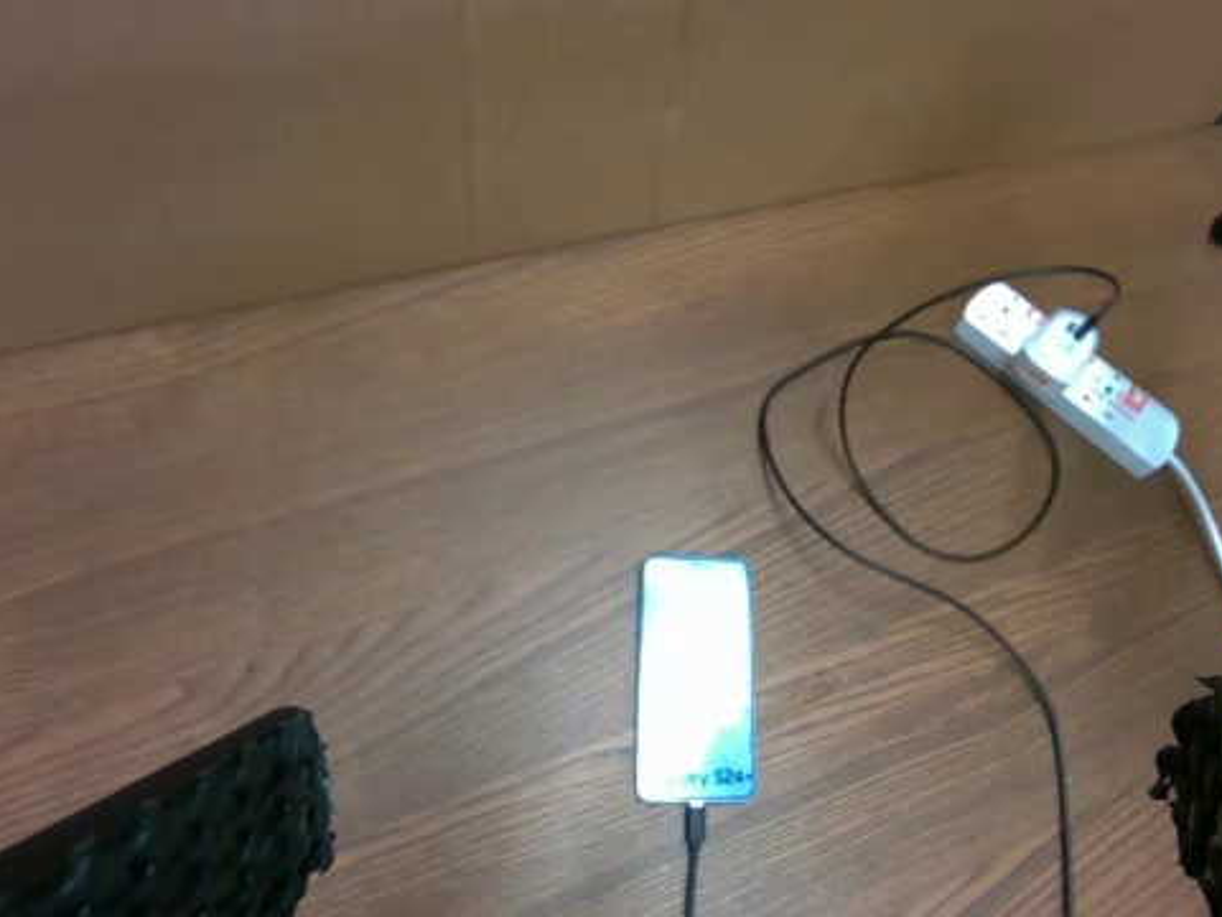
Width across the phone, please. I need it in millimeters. 76 millimeters.
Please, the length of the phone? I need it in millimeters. 159 millimeters.
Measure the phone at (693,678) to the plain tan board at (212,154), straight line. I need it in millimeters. 435 millimeters.
